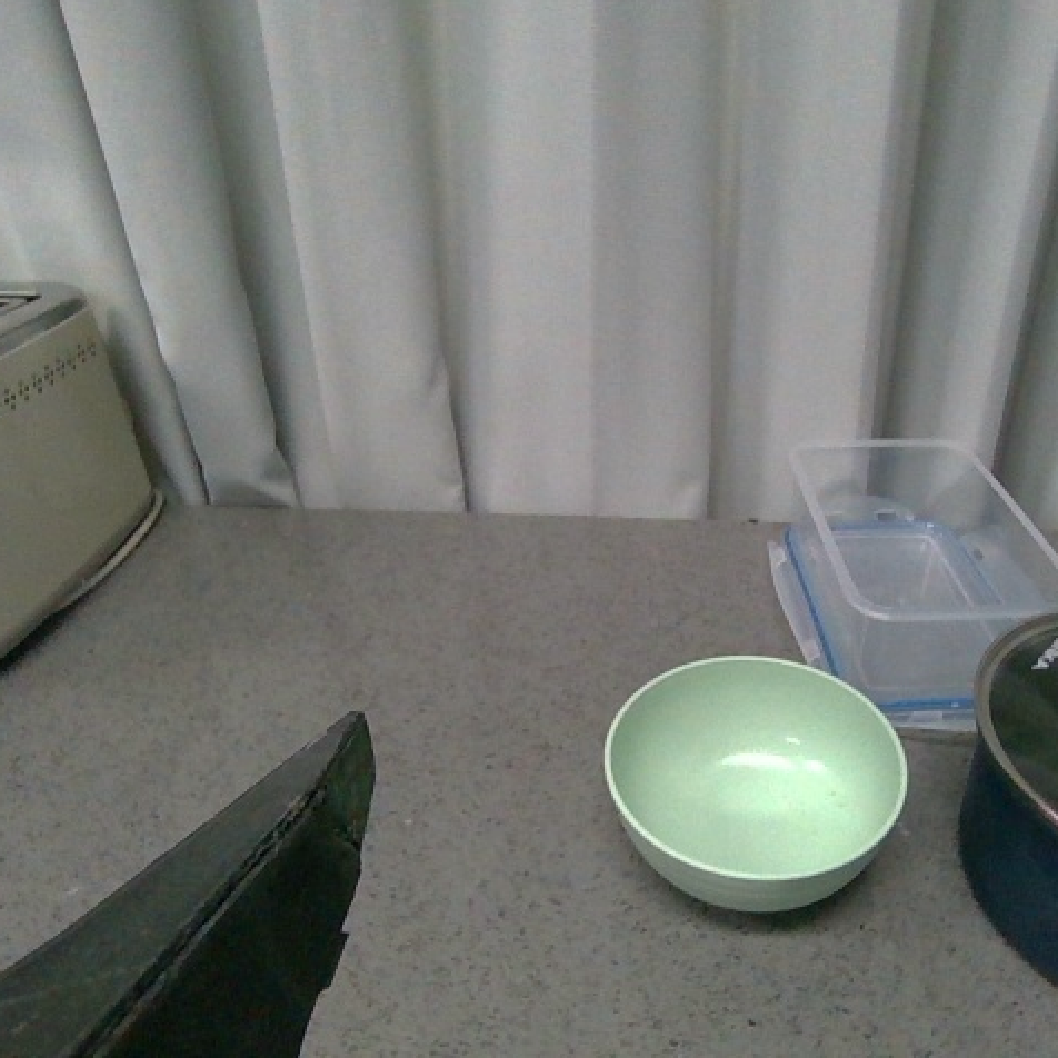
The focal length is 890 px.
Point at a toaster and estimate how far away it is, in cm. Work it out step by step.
Location: (47, 496)
Opposite edges: (48, 285), (48, 616)
Apparent span = 616 - 285 = 331 px
Physical span ≈ 22.0 cm
Depth = focal length × physical span / apparent span = 890 × 22.0 / 331 = 59.2 cm
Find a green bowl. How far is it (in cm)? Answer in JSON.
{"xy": [759, 774], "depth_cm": 44.5}
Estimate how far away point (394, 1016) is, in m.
0.349
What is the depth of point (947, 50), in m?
0.545
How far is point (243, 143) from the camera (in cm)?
57.5
